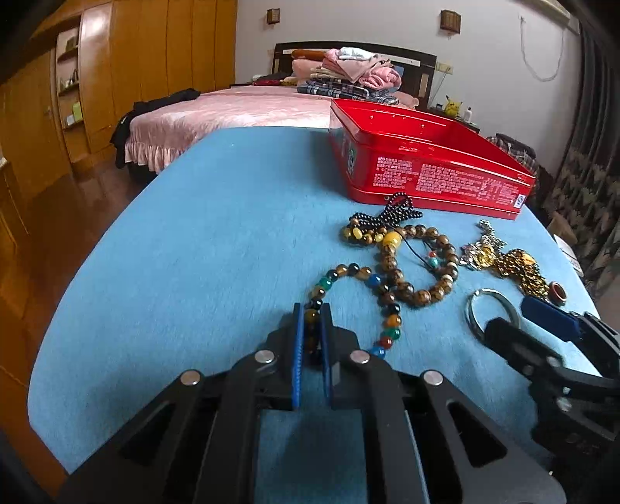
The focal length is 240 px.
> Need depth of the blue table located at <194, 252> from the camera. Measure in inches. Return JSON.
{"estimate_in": 6.1}
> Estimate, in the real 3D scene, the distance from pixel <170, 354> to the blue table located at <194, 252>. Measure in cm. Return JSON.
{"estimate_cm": 7.7}
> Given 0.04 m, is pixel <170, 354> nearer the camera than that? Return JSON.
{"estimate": false}
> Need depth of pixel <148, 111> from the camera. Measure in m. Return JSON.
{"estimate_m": 1.058}
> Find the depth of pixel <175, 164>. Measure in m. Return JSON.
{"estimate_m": 0.272}
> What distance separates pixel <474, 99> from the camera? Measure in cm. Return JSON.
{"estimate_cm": 144.7}
